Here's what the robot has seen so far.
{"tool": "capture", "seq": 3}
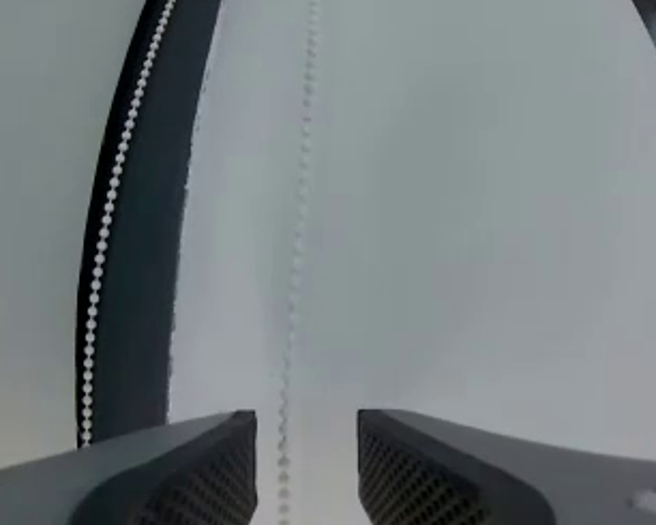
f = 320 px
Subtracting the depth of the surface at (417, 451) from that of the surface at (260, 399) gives 76 millimetres.
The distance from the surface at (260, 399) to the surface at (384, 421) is 80 millimetres.
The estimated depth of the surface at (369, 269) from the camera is 151 millimetres.
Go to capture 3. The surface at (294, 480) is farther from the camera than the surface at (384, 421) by 53 millimetres.
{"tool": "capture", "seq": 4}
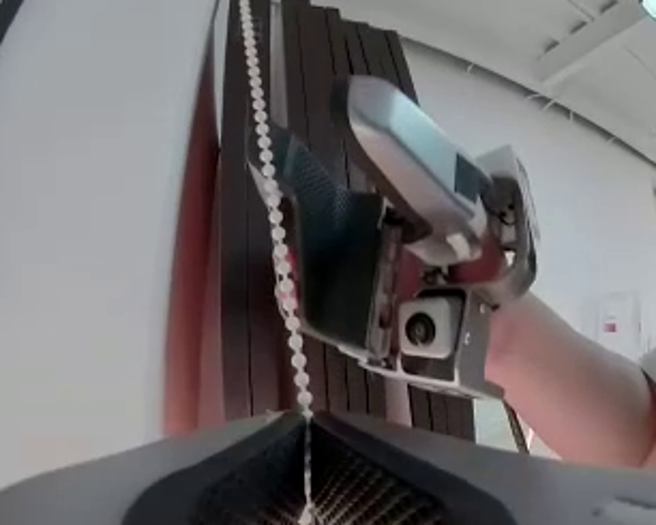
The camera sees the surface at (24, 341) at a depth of 220 millimetres.
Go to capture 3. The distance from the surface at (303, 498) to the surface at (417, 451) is 104 millimetres.
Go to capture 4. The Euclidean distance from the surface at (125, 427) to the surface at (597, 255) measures 2809 millimetres.
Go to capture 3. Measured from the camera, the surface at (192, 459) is 64 millimetres away.
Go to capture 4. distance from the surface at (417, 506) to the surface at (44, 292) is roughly 327 millimetres
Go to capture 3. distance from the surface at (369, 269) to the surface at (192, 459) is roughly 109 millimetres
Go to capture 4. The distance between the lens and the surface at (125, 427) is 242 millimetres.
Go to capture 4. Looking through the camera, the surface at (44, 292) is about 231 millimetres away.
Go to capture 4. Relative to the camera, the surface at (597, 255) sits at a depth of 2032 millimetres.
